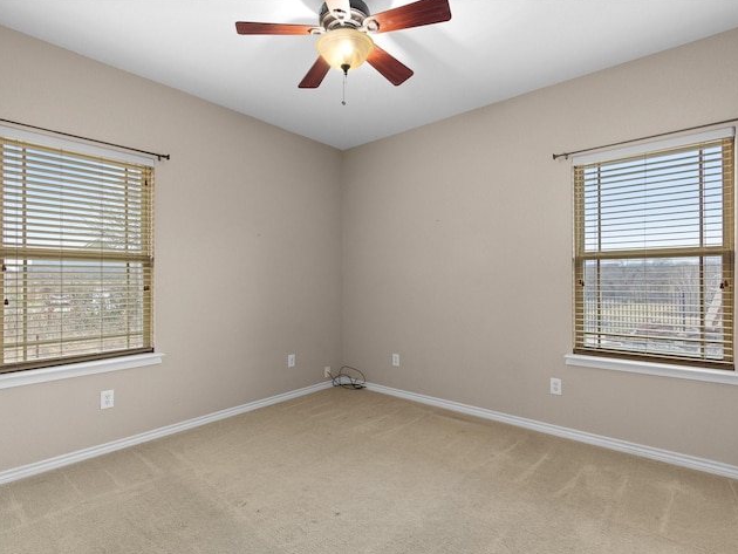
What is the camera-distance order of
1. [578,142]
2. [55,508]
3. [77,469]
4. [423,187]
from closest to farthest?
[55,508] < [77,469] < [578,142] < [423,187]

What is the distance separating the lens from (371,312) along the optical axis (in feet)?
14.2

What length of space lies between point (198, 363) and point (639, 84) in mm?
3843

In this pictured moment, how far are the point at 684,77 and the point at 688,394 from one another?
2.02 meters

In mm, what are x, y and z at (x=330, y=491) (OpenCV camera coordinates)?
(-216, 1215, 2298)

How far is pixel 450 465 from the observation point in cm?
260

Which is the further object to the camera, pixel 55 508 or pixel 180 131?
pixel 180 131

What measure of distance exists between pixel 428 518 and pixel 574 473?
3.48 ft

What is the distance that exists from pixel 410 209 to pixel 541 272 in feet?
4.61

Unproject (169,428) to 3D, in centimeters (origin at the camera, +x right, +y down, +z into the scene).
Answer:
(-153, 115, 309)

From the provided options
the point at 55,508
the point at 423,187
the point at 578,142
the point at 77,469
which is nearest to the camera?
the point at 55,508

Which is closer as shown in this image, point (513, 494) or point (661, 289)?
point (513, 494)

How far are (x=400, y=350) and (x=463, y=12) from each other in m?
2.89

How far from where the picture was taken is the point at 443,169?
3755 mm

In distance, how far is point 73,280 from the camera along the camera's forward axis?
2670mm

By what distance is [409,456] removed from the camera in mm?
2739

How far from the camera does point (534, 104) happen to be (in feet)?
10.5

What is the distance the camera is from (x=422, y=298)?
3.92m

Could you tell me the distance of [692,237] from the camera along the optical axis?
2611mm

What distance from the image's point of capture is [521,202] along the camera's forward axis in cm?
328

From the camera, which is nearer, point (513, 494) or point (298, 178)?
point (513, 494)

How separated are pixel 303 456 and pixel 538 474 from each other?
1.49 meters

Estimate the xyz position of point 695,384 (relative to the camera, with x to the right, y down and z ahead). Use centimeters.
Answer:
(206, 68, 256)
